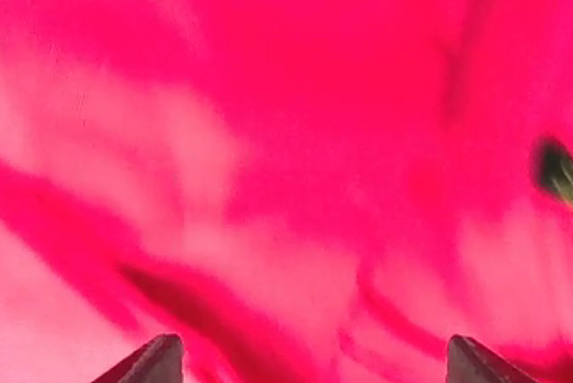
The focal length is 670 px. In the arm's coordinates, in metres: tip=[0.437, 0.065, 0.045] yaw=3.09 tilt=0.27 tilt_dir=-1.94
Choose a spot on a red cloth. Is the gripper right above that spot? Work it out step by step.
Red cloth: pixel (102, 97)
Going straight down, the gripper lands at: (300, 254)
Offset right in the image ≈ -0.043 m
Offset up in the image ≈ 0.047 m
Image right, in the arm's axes = (cos(yaw), sin(yaw)) = (cos(3.09), sin(3.09)) = (-0.999, 0.052)
Image up, in the arm's axes = (-sin(yaw), cos(yaw)) = (-0.052, -0.999)
Move = offset right * image right + offset up * image up = -0.043 * (-0.999, 0.052) + 0.047 * (-0.052, -0.999) = (0.041, -0.049) m
New position = tip + move = (0.437, 0.065) + (0.041, -0.049) = (0.478, 0.016) m
Distance to move = sqrt(0.041^2 + (-0.049)^2) = 0.064 m
Lined up (within 0.02 m)? 0.064 >= 0.02, so no
